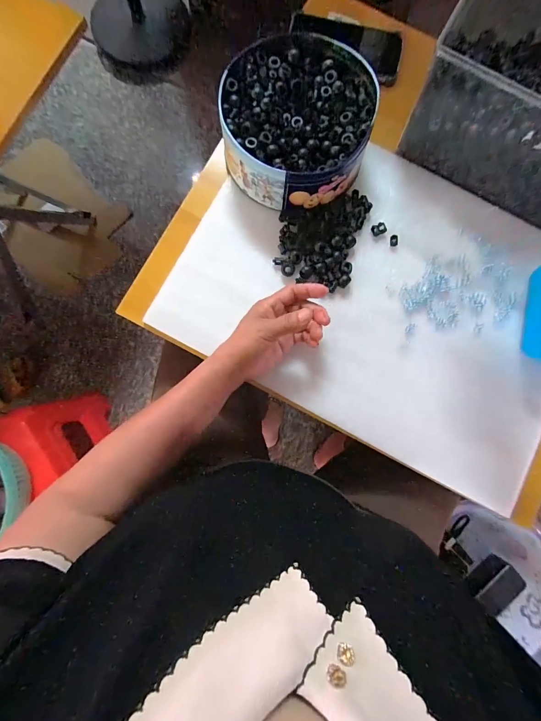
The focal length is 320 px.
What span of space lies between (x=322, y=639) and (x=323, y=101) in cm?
52.7

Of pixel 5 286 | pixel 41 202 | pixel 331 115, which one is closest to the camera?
pixel 331 115

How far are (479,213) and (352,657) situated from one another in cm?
50.3

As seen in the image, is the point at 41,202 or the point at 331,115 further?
the point at 41,202

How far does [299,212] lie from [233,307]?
159 millimetres

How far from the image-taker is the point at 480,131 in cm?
38.5

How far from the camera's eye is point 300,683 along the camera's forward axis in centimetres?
15.2

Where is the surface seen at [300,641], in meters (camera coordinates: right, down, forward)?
(0.016, 0.147, 0.166)

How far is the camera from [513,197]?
413mm

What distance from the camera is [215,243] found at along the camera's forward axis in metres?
0.44

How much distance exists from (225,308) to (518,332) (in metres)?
0.40

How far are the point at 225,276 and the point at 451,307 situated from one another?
310mm

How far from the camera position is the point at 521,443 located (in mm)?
392

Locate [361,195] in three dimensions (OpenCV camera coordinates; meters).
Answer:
(0.122, -0.223, 0.431)

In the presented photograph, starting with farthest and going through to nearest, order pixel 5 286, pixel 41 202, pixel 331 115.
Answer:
pixel 41 202
pixel 5 286
pixel 331 115

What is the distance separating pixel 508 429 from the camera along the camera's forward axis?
1.301 feet

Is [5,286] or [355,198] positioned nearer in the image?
[355,198]

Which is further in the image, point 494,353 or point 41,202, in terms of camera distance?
point 41,202

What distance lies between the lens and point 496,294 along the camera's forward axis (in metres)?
0.42

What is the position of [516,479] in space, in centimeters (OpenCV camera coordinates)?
(30.1, 14.6, 39.1)

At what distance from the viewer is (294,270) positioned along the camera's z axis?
1.357 ft

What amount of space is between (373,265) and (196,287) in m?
0.24

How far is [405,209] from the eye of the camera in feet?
1.42
